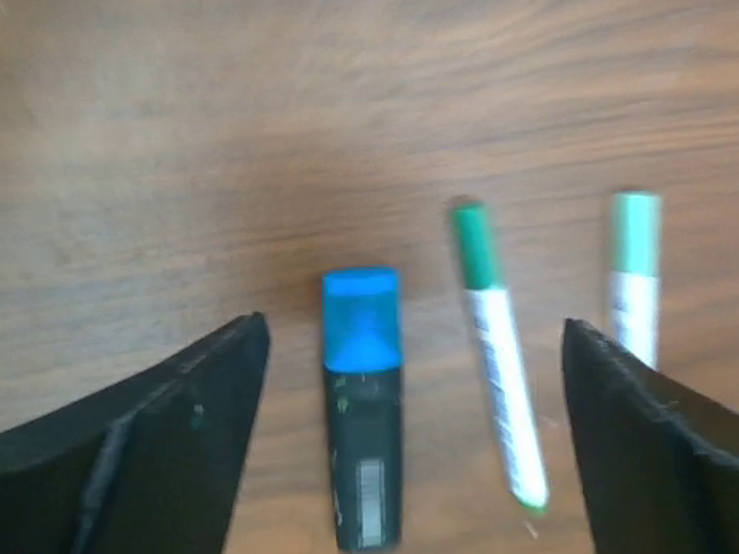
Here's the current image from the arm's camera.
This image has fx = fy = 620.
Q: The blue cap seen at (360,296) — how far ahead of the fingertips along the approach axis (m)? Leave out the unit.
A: 0.040
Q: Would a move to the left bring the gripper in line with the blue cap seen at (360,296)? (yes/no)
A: Yes
